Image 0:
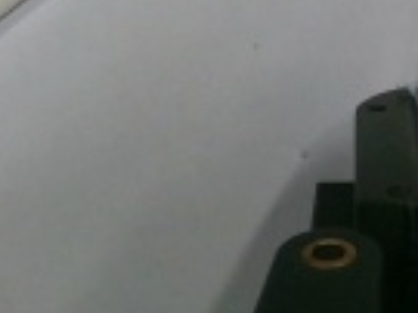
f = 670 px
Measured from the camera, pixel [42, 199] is 0.12 m away.
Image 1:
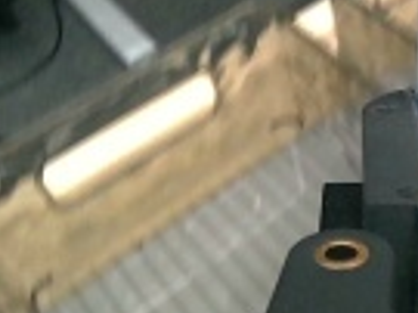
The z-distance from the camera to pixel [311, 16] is 0.31 m.
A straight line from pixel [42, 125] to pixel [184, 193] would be 0.08 m long.
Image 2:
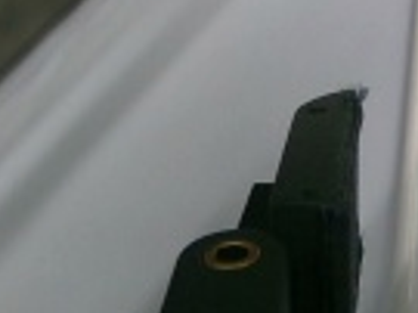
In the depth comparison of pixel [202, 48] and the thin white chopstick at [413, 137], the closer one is the thin white chopstick at [413, 137].
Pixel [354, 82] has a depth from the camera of 0.16 m.
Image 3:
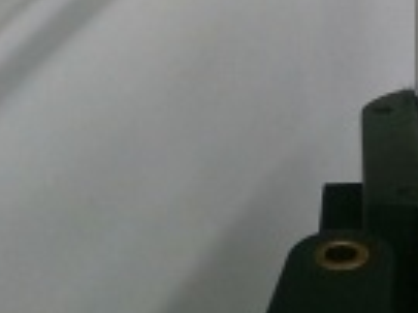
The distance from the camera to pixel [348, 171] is 0.15 m.
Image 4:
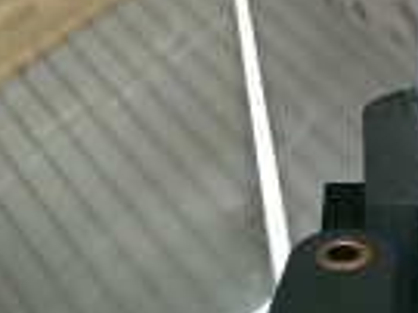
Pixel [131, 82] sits 0.26 m from the camera.
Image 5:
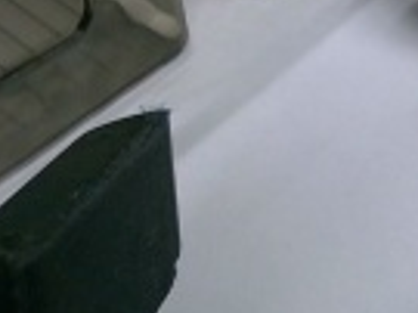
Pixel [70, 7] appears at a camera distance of 0.25 m.
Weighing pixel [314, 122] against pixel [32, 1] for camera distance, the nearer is pixel [314, 122].
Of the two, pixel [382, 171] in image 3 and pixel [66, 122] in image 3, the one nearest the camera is pixel [382, 171] in image 3.
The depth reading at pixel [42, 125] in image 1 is 0.28 m.
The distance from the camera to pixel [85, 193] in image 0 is 0.12 m.
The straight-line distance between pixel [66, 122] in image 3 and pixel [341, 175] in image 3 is 0.07 m.
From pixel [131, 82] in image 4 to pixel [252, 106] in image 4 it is 0.05 m.
